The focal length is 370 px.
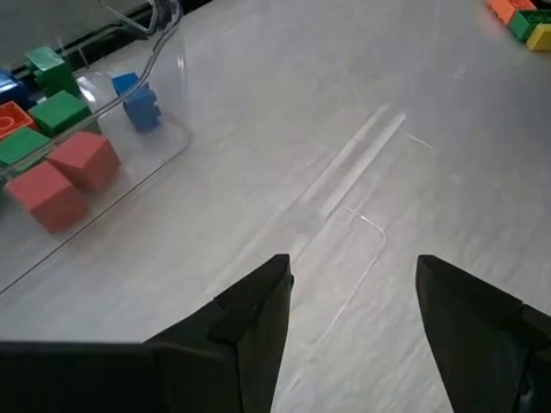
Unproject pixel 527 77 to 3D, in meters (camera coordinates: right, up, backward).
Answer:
(0.280, 0.144, -0.386)

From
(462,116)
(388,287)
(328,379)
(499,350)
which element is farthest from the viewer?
(462,116)

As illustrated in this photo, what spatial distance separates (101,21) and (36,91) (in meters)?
0.114

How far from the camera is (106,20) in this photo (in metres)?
0.394

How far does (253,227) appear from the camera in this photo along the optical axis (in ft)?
0.917

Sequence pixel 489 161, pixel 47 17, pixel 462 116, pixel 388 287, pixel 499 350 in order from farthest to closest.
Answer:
1. pixel 47 17
2. pixel 462 116
3. pixel 489 161
4. pixel 388 287
5. pixel 499 350

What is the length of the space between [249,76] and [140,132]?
120 millimetres

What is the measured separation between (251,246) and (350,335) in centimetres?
9.2

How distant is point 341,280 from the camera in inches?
10.11

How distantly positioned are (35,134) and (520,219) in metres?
0.374

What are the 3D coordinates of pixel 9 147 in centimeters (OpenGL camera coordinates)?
(-18.2, 4.1, -27.2)

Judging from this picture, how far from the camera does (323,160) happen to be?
31.7cm

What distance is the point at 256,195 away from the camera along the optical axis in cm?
29.5

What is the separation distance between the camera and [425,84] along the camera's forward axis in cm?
37.5

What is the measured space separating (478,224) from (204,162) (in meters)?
0.227

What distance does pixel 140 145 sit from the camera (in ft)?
1.053

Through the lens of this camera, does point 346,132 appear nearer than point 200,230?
No

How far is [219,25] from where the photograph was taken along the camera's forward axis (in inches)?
16.61

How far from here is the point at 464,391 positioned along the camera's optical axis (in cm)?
7.4

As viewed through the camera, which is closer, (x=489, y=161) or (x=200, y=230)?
(x=200, y=230)

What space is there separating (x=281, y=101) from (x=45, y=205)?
211mm

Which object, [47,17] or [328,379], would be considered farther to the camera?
[47,17]

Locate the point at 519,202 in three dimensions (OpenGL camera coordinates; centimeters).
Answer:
(20.6, 0.3, -29.4)
